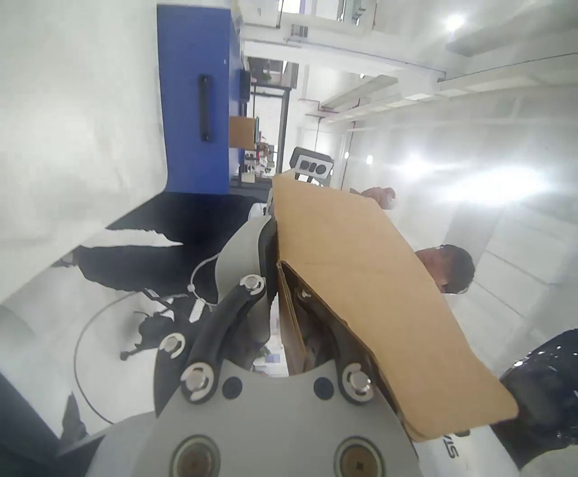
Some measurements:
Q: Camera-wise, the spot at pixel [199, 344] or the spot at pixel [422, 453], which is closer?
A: spot at pixel [199, 344]
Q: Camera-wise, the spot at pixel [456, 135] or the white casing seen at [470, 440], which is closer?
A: white casing seen at [470, 440]
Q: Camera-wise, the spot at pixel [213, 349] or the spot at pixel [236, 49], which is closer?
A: spot at pixel [213, 349]
